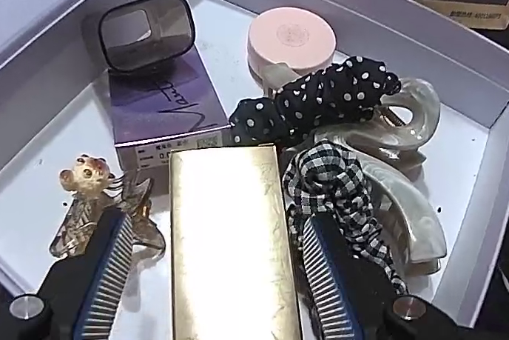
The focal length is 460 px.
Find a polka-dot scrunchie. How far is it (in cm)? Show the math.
Pixel: (313, 95)
Opposite edges: (224, 140), (395, 74)
Span in the image = sqrt((395 - 224)^2 + (140 - 74)^2) = 183 px
True span: about 8.1 cm
Distance = focal length * true span / span in the image = 460 * 8.1 / 183 = 20.4 cm
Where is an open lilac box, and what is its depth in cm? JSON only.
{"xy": [503, 193], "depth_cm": 16.1}
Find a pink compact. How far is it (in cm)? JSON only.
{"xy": [290, 37], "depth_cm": 25.1}
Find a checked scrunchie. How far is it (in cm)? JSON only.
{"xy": [333, 193], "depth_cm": 16.7}
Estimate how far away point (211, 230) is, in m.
0.161
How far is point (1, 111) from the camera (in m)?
0.204
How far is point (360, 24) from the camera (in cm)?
25.2
